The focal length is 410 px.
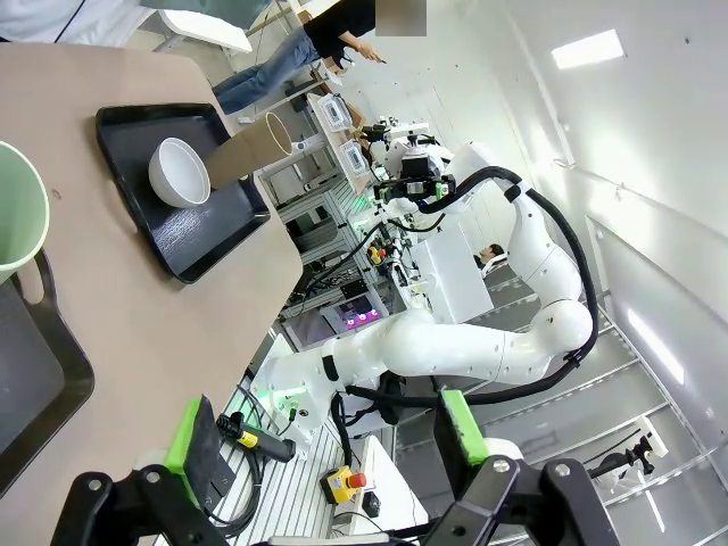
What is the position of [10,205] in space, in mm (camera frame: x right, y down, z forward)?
(-242, -51, 209)

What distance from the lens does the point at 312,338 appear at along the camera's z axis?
299.9 cm

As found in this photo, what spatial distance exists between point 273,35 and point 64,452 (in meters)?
4.379

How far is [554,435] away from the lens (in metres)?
3.047

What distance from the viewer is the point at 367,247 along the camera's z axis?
245.5cm

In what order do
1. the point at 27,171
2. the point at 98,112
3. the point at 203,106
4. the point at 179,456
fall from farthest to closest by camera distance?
the point at 203,106, the point at 98,112, the point at 27,171, the point at 179,456

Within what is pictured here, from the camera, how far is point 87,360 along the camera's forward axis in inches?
13.16

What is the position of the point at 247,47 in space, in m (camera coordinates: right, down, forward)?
(-0.426, -0.866, 1.338)

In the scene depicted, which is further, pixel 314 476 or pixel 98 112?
pixel 314 476

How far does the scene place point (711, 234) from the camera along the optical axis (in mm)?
1740

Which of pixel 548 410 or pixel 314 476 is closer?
pixel 314 476

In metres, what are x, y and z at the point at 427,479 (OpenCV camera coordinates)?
(0.566, 1.728, 3.266)

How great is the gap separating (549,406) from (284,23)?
14.719 ft

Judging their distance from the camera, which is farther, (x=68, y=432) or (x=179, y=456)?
(x=68, y=432)

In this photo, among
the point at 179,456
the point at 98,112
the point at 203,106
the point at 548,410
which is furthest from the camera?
the point at 548,410

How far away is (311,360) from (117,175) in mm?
567

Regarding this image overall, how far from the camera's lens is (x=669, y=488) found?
6.652ft

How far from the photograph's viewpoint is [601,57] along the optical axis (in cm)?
210.8

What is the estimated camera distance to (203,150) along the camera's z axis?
2.408ft

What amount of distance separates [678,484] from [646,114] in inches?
97.89

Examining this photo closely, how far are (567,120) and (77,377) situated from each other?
3.967m

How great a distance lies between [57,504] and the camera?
25.5 centimetres

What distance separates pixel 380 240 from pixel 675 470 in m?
2.678
